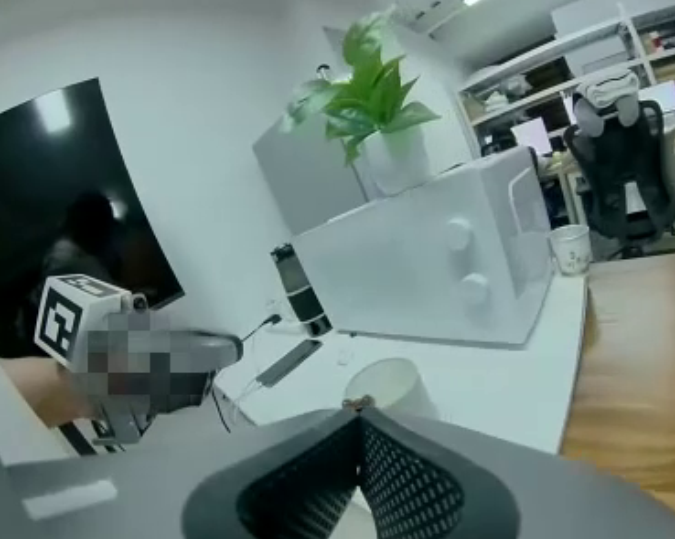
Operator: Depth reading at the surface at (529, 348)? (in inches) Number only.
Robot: 13
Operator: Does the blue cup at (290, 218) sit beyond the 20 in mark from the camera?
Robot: Not in this picture.
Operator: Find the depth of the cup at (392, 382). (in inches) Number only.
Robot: 10
